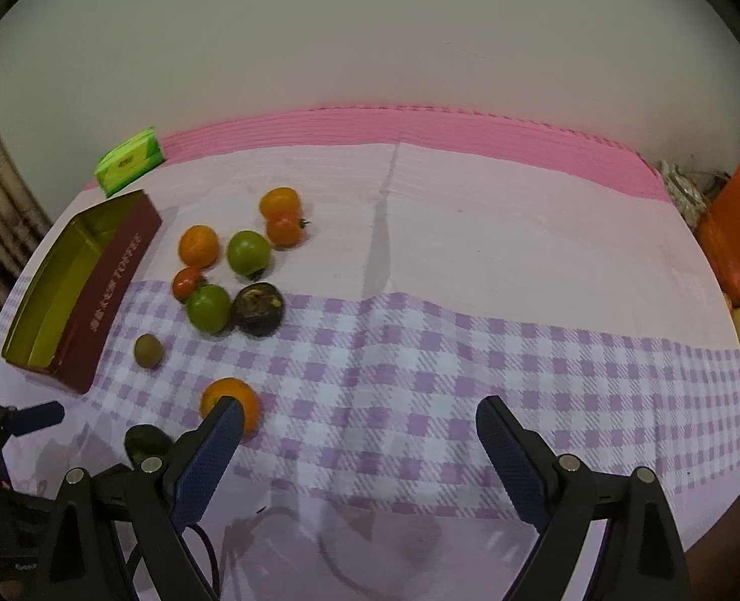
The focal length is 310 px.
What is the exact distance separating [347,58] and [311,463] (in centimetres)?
53.4

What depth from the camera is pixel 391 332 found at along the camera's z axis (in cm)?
19.4

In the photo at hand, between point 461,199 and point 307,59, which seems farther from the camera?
point 307,59

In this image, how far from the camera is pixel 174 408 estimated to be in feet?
0.590

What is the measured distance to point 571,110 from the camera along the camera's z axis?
37.5cm

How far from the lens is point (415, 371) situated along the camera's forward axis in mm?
182

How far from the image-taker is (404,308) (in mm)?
203

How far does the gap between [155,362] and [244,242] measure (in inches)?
4.67

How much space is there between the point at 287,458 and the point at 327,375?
60mm

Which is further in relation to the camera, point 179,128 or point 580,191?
point 179,128

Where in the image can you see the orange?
(241,398)

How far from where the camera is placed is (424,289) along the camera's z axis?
0.736 feet

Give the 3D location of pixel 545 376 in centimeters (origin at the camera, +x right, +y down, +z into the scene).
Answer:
(12.1, 5.1, 18.4)

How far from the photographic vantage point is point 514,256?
9.68 inches

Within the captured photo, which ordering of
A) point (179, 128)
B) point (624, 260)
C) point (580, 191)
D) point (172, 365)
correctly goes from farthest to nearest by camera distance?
1. point (179, 128)
2. point (580, 191)
3. point (624, 260)
4. point (172, 365)

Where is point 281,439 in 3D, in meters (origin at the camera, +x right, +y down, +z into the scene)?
(-0.054, 0.084, 0.170)

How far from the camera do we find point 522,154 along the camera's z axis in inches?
13.84

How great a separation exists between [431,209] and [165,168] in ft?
1.458
